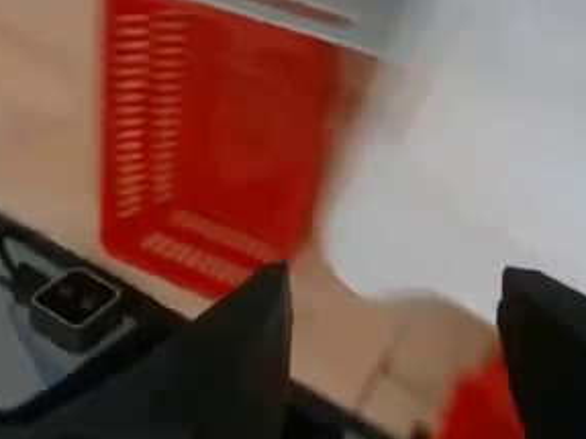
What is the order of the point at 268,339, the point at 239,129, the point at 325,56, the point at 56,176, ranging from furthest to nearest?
the point at 56,176
the point at 239,129
the point at 325,56
the point at 268,339

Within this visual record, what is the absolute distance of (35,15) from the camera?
0.415 meters

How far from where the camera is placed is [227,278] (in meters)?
0.368

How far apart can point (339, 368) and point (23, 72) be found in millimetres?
279

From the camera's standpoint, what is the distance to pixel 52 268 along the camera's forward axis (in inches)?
19.34

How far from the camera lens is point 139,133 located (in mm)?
364

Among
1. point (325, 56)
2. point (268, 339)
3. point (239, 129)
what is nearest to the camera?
point (268, 339)

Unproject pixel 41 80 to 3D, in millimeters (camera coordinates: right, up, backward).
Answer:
(-162, 91, -435)

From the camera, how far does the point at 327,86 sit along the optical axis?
336mm

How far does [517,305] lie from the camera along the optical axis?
3.77 inches

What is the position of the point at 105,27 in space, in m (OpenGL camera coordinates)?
(-0.090, 0.093, -0.319)

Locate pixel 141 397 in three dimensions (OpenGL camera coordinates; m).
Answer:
(-0.014, -0.017, -0.065)

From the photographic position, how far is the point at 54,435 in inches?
1.44

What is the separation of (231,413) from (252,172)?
1.036 ft

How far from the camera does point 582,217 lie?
0.254 metres

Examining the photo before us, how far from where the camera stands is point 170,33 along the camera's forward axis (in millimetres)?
346

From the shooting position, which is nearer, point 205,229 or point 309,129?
point 309,129

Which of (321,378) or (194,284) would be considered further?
(321,378)

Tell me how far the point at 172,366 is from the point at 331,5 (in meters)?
0.277

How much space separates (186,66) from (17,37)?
139 mm

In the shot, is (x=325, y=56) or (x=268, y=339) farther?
(x=325, y=56)

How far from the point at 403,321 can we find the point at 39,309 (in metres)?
0.235

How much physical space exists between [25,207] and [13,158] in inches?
1.48
